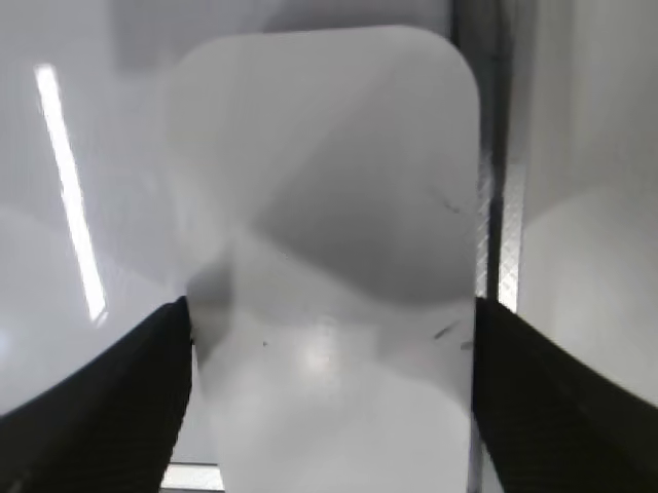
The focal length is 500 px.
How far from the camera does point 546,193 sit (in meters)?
0.14

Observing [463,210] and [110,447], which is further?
[463,210]

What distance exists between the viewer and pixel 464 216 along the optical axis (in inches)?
4.25

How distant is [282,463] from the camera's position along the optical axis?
13.2 centimetres

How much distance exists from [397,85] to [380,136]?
0.01m

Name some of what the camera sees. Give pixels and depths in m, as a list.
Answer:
- eraser (329, 153): 0.106 m

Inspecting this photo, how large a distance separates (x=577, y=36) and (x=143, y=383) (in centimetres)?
12.4

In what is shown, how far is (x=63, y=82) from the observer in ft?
0.46

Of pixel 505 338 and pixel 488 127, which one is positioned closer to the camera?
pixel 505 338

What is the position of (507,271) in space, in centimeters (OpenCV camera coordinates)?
(5.1, 1.3, 14.7)

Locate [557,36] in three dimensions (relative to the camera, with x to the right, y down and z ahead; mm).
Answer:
(55, -47, 124)

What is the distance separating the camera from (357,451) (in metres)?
0.13

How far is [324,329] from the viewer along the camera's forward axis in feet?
0.38

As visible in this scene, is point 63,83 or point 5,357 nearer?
point 63,83

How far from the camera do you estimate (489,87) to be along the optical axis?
0.13 meters

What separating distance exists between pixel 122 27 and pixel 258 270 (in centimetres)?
7.5

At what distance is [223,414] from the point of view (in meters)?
0.13

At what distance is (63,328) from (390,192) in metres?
0.13
